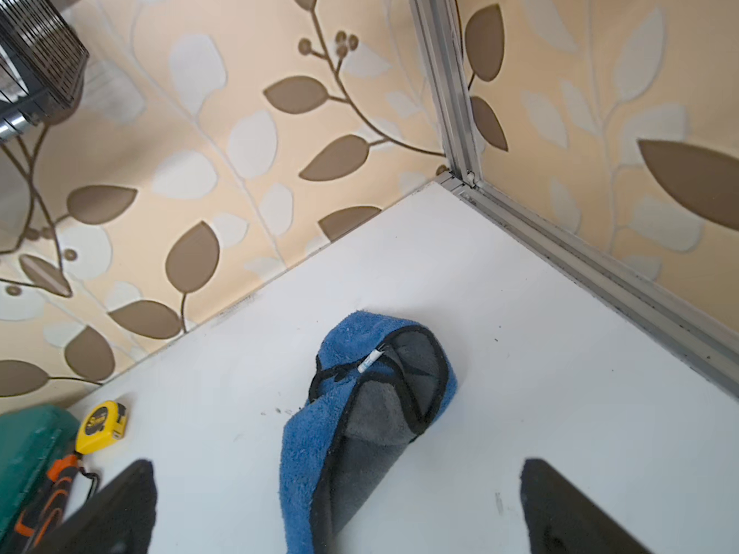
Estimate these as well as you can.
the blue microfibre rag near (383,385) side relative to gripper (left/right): right
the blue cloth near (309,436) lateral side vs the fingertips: left
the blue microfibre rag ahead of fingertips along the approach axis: 197 mm
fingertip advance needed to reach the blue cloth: 172 mm
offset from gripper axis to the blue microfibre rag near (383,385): 43 mm to the right; 151 mm down
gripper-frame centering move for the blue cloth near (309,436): 24 mm to the left; 185 mm down
